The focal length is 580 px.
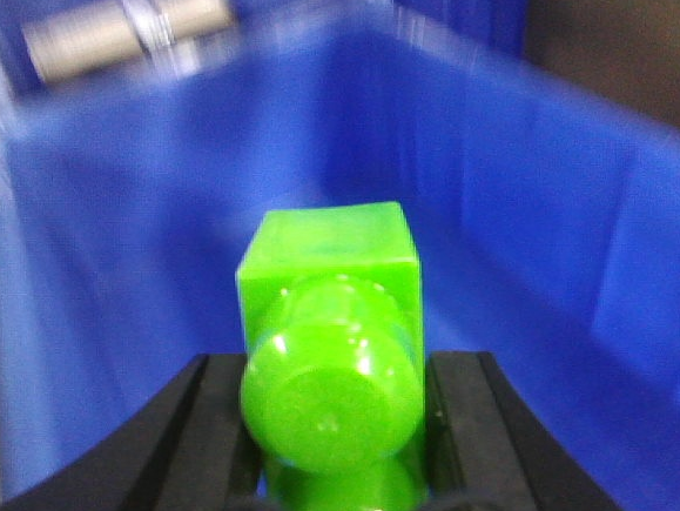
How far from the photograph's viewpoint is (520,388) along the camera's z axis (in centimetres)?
37.0

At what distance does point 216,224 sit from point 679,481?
1.239ft

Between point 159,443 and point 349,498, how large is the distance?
0.112ft

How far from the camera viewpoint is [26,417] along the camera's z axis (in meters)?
0.26

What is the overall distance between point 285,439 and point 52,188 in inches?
17.27

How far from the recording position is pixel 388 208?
12.2cm

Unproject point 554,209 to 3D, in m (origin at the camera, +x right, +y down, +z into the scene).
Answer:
(0.141, -0.030, 0.382)

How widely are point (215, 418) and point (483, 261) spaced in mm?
366

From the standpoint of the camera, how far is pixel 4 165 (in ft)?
1.29

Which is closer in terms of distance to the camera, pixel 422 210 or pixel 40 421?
pixel 40 421

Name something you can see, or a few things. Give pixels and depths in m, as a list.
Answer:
- bright green block (329, 264): 0.101 m
- blue bin (534, 204): 0.397 m

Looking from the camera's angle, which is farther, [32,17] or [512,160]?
[32,17]

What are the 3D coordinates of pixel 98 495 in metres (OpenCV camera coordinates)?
(-0.028, 0.027, 0.068)

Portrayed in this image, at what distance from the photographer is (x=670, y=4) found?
0.46 meters

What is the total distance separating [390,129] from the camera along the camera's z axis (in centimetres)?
53.4

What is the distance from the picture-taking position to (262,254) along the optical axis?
0.11m

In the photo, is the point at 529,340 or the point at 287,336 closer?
the point at 287,336

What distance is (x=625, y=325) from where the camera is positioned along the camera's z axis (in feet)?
1.19
